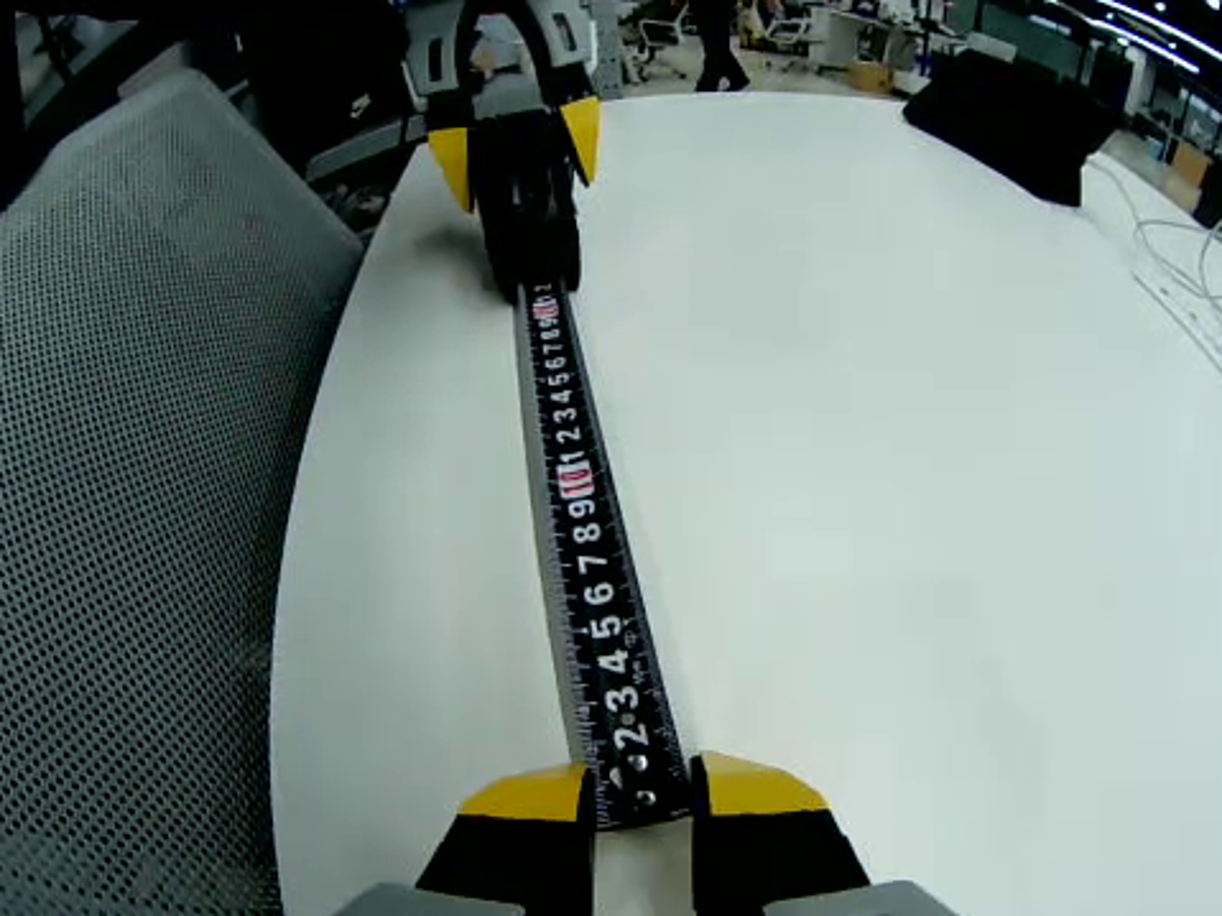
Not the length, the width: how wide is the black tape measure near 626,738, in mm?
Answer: Looks like 26 mm.
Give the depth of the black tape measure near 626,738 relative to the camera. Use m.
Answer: Depth: 0.126 m.
